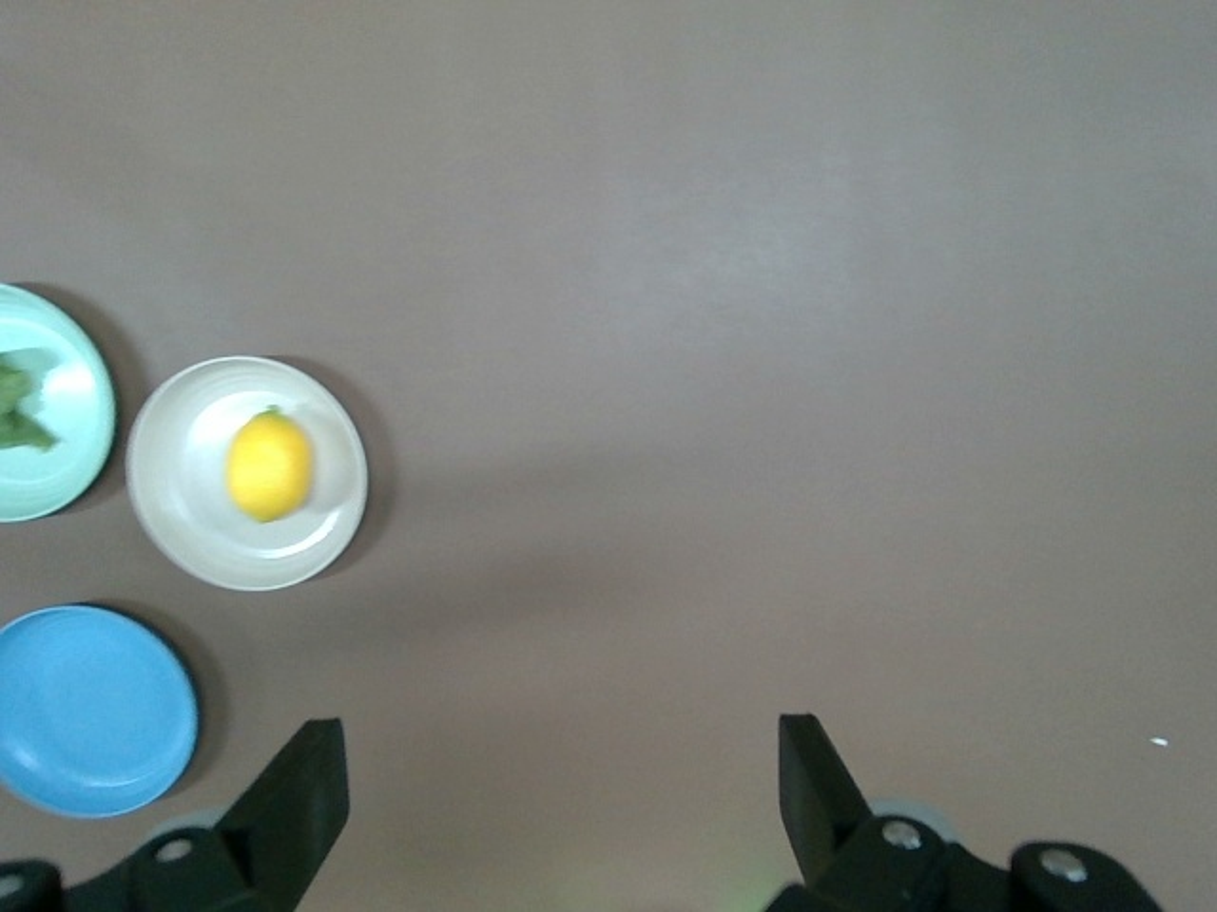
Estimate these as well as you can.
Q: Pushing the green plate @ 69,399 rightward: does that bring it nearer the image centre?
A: yes
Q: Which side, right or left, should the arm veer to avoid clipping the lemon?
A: right
